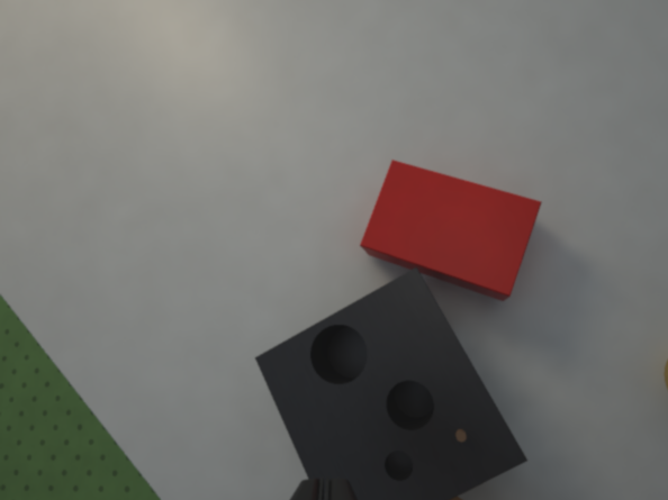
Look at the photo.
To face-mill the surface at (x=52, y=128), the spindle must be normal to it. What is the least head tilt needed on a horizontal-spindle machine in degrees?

90°

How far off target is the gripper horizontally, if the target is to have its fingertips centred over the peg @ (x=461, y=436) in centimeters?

4 centimetres

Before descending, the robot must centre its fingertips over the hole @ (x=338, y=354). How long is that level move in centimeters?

4 centimetres

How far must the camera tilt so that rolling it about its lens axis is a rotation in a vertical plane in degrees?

71°

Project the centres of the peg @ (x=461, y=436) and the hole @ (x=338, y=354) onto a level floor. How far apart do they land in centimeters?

8 centimetres

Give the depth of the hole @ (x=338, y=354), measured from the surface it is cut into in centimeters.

4 centimetres

